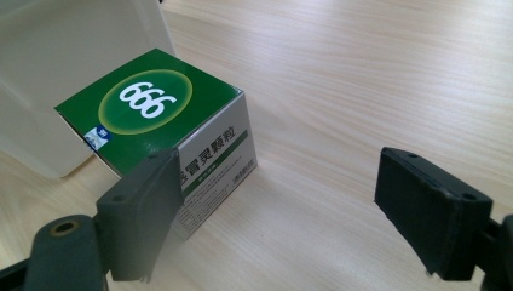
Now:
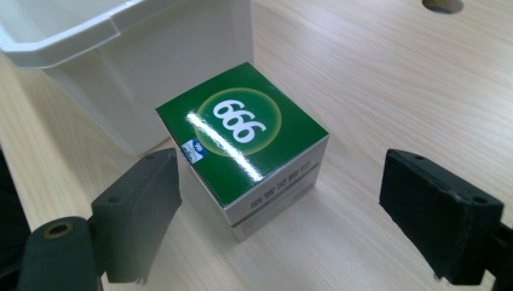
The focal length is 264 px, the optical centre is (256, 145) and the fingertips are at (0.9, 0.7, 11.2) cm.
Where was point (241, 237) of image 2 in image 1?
[184, 233]
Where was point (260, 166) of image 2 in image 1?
[171, 135]
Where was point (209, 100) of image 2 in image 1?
[115, 87]
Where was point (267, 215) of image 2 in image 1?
[207, 200]
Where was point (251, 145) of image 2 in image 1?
[161, 118]
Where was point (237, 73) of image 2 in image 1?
[145, 59]
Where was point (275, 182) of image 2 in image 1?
[194, 151]
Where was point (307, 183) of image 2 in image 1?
[245, 160]
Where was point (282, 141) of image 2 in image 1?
[194, 107]
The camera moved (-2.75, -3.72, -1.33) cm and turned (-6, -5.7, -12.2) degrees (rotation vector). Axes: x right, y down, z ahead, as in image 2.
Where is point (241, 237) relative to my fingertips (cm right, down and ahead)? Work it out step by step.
Same point in image 1: (184, 233)
Lens distortion: small
Without the rotation = (184, 233) rotated by (6, 5.7, 12.2) degrees = (200, 188)
Parallax in y = 188 - 237 = -49 px
Pixels from centre = 188 - 145 = 43 px
Depth = (focal length * move down - pixels from centre * move ahead) / parallax = (264 * (-3.72) - 43 * (-1.33)) / (-49) = (-982.08 - (-57.19)) / (-49) = -924.89 / (-49) = 18.9 cm
Right of the camera = (x - centre x) * depth / focal length = (241 - 256) * 18.9 / 264 = -1.1 cm
Down from the camera = (y - centre y) * depth / focal length = (237 - 145) * 18.9 / 264 = 6.6 cm
Offset = (right, down, depth) - fingertips = (-1.1, 6.6, 18.9) - (0.9, 0.7, 11.2) = (-2.0, 5.9, 7.7) cm
Between the fingers? no
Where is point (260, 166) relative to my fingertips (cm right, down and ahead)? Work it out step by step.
Same point in image 1: (171, 135)
Lens distortion: small
Without the rotation = (171, 135) rotated by (6, 5.7, 12.2) degrees = (205, 93)
Parallax in y = 93 - 166 = -73 px
Pixels from centre = 93 - 145 = -52 px
Depth = (focal length * move down - pixels from centre * move ahead) / parallax = (264 * (-3.72) - (-52) * (-1.33)) / (-73) = (-982.08 - 69.16) / (-73) = -1051.24 / (-73) = 14.4 cm
Right of the camera = (x - centre x) * depth / focal length = (260 - 256) * 14.4 / 264 = 0.2 cm
Down from the camera = (y - centre y) * depth / focal length = (166 - 145) * 14.4 / 264 = 1.1 cm
Offset = (right, down, depth) - fingertips = (0.2, 1.1, 14.4) - (0.9, 0.7, 11.2) = (-0.7, 0.4, 3.2) cm
Between the fingers? no
